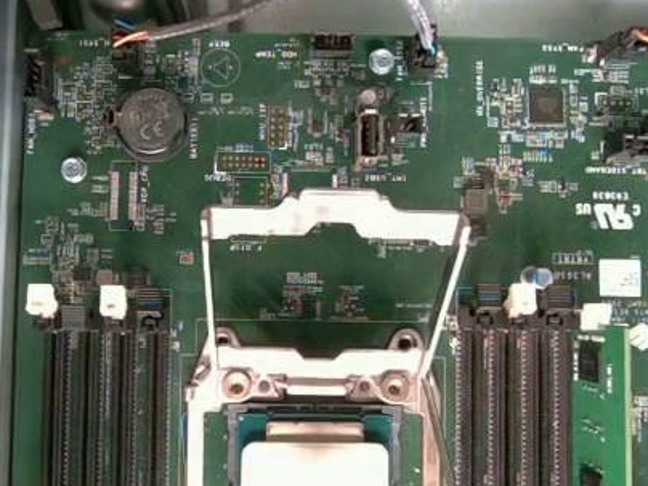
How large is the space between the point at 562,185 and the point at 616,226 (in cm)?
2.1

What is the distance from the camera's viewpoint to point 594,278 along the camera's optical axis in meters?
0.201

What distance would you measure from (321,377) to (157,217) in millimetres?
69

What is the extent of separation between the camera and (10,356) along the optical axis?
0.183 metres

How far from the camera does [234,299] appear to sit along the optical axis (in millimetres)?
191

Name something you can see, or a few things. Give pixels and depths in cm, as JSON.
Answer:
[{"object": "cpu cover", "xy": [334, 212], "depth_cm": 14.0}]

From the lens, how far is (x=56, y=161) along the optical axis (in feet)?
0.627

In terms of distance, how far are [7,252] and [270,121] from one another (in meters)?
0.089

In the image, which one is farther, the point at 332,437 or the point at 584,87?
the point at 584,87

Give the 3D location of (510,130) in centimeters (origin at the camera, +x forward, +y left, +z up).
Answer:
(20.3, -5.8, 3.5)

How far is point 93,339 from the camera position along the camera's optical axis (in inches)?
7.17

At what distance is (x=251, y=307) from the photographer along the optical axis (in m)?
0.192

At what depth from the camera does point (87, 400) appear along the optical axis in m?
0.182

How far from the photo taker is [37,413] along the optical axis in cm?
18.3

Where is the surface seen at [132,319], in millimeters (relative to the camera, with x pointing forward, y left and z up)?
(181, 56, -22)

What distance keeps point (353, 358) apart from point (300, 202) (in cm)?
6.4
